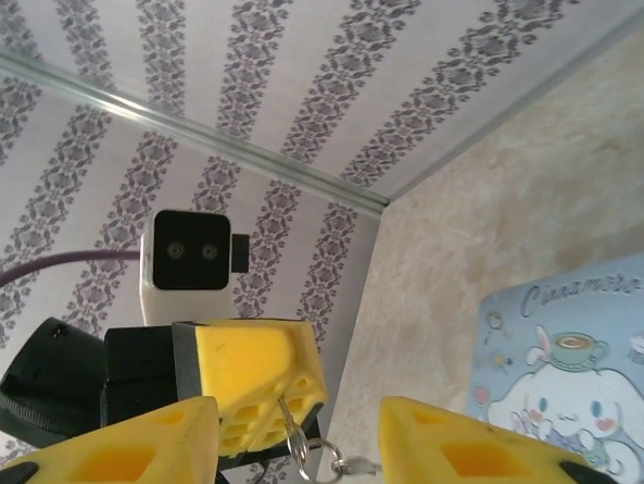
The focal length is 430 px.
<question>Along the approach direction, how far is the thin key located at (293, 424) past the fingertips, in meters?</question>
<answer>About 0.05 metres</answer>
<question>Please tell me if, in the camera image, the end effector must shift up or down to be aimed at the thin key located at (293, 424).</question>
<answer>Down</answer>
